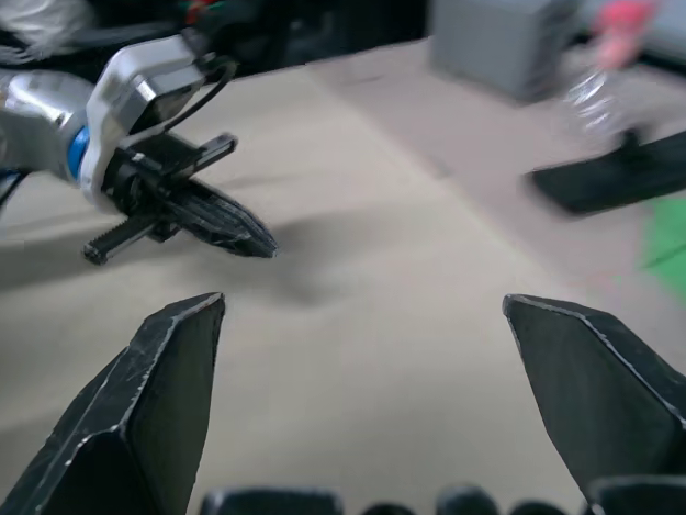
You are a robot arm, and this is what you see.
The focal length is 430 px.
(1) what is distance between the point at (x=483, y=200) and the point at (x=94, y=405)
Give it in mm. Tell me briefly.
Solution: Roughly 355 millimeters.
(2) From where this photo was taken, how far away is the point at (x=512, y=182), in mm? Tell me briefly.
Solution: The depth is 388 millimeters.
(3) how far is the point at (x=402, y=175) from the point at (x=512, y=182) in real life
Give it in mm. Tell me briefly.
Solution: About 99 millimeters, straight-line.
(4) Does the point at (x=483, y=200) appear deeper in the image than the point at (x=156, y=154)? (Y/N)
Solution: Y
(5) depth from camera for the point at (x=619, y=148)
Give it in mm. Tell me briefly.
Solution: About 379 millimeters from the camera.
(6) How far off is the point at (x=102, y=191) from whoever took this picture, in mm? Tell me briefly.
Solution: The point at (x=102, y=191) sits about 264 millimeters away.
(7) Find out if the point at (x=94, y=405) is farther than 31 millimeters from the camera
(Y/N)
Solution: Y
